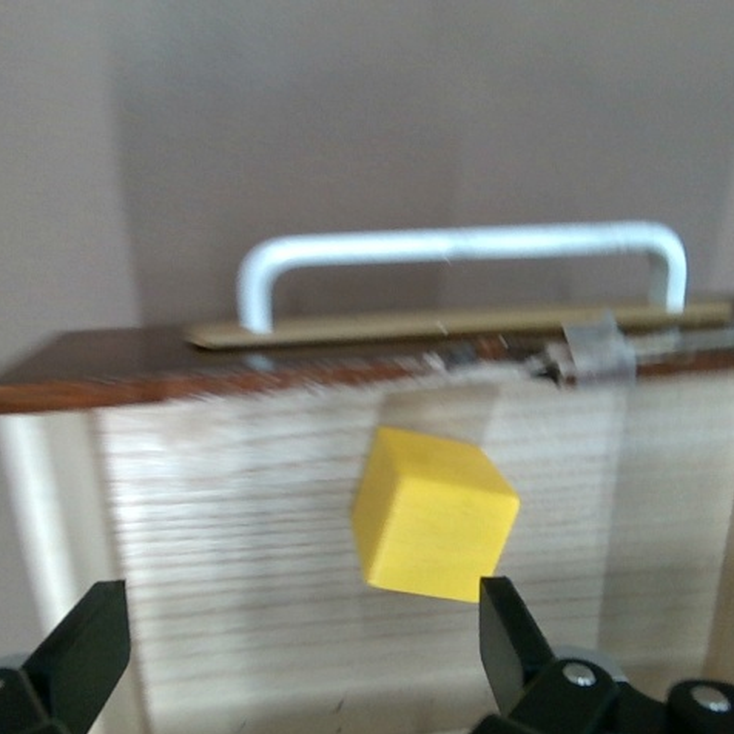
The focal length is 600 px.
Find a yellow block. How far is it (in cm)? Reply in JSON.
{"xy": [434, 508], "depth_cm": 21.8}
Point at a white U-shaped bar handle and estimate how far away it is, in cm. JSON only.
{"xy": [275, 255], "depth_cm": 20.3}
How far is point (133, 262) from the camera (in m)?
0.329
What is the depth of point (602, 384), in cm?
19.2
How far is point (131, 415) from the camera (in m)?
0.244
